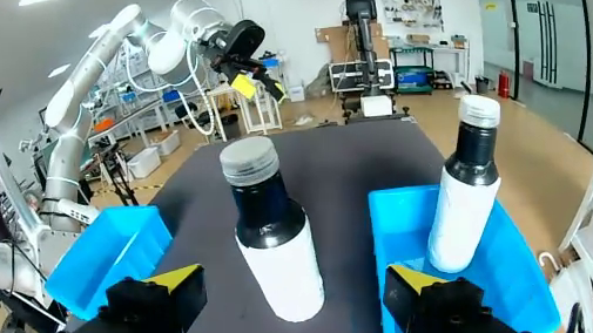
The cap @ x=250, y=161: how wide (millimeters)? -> 39 millimeters
